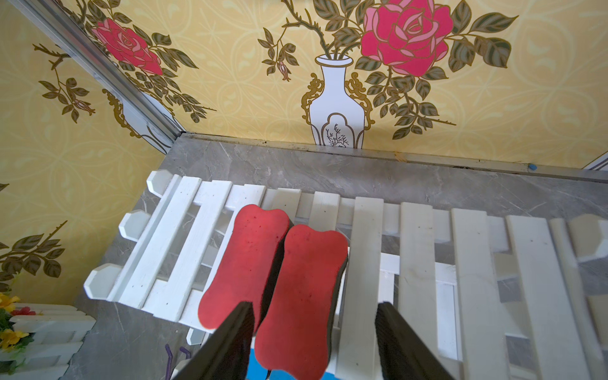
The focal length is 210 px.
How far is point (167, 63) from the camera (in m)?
0.469
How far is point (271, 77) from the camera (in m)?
0.435
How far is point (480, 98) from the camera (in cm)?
36.2
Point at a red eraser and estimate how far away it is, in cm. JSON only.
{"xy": [294, 331], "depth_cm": 10.6}
